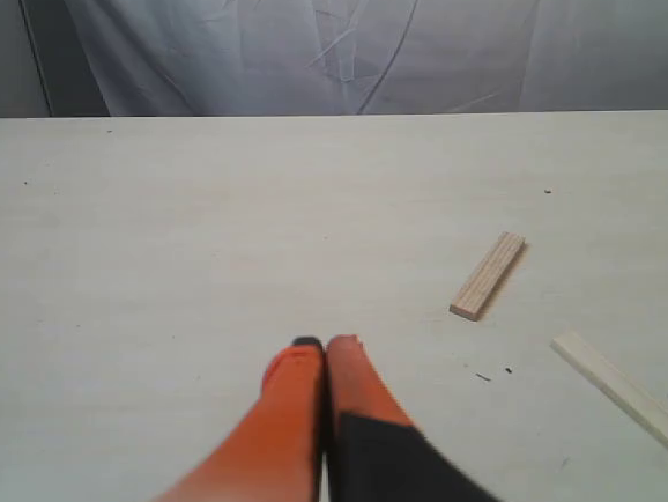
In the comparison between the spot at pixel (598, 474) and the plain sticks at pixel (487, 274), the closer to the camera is the spot at pixel (598, 474).
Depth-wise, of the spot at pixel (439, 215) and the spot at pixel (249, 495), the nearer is the spot at pixel (249, 495).
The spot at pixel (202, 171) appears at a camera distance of 55.3 cm.
